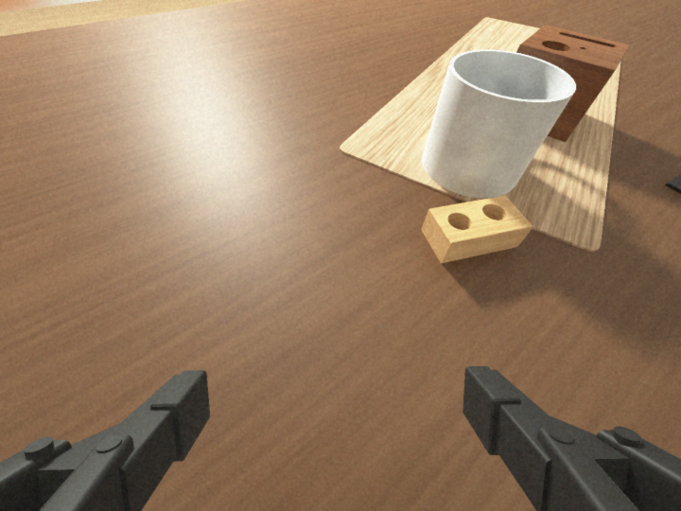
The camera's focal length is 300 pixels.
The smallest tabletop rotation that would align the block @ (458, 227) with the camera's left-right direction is 16°.
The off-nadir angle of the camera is 38°.
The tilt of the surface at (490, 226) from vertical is 90°.
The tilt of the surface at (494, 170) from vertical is 0°.
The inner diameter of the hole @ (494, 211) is 17 millimetres.
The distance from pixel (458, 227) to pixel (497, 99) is 90 millimetres.
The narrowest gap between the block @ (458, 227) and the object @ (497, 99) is 21 millimetres.
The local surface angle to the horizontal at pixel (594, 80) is 90°.
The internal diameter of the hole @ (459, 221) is 17 millimetres.
